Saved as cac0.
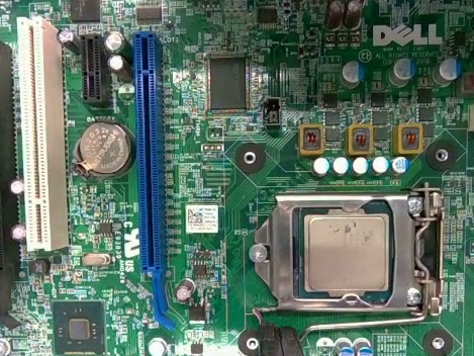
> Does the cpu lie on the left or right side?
right
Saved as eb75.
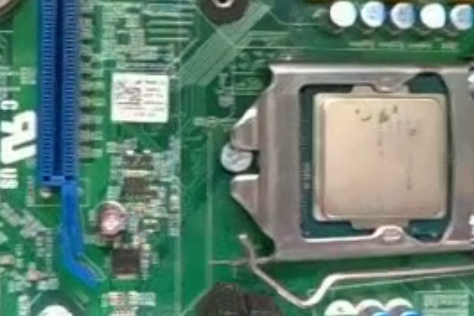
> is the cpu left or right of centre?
right
